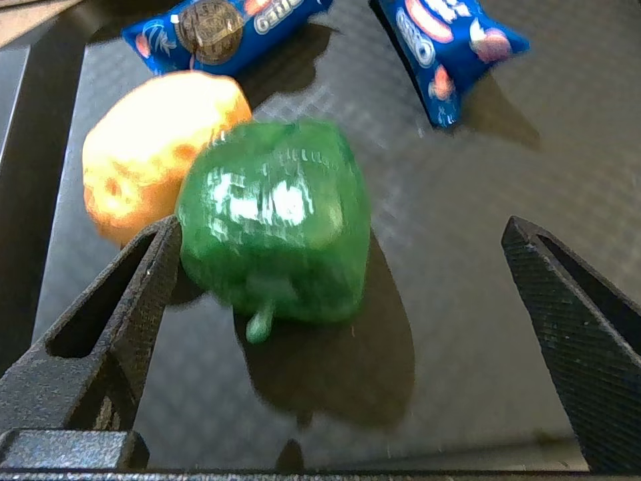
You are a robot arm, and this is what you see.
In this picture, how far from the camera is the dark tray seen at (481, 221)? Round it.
0.23 metres
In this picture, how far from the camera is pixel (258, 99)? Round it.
0.26 metres
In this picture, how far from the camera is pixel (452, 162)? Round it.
0.25 metres
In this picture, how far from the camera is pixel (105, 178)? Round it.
0.20 metres
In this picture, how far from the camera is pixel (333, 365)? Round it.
0.20 metres
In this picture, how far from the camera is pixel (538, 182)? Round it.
0.24 metres
